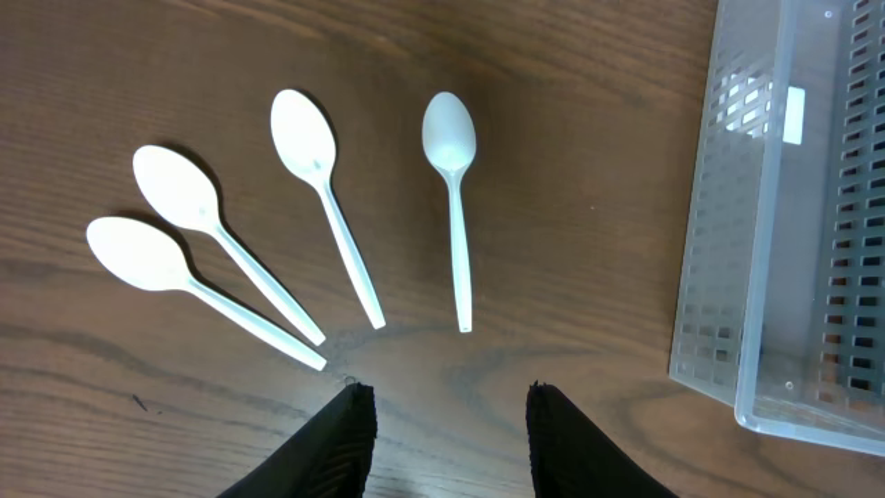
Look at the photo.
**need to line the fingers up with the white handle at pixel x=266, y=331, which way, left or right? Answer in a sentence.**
To reach the white handle at pixel x=266, y=331, the hand has to go left.

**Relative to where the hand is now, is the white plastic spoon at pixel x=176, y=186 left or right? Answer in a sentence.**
From the hand's current position, the white plastic spoon at pixel x=176, y=186 is to the left.

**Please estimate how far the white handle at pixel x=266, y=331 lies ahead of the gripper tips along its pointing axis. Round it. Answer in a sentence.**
In the gripper's forward direction, the gap from the tips to the white handle at pixel x=266, y=331 measures 17cm.

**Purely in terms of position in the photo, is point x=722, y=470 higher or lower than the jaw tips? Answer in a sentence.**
Point x=722, y=470 is lower in the photo.

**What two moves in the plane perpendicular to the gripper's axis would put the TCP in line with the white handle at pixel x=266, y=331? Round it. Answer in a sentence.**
To center the white handle at pixel x=266, y=331 on the tool axis, the gripper moves 12cm left and 10cm down.

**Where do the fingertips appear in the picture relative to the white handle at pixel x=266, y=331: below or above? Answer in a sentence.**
The fingertips appear below the white handle at pixel x=266, y=331 in the picture.

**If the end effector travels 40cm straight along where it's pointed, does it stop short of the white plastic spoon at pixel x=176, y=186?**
No

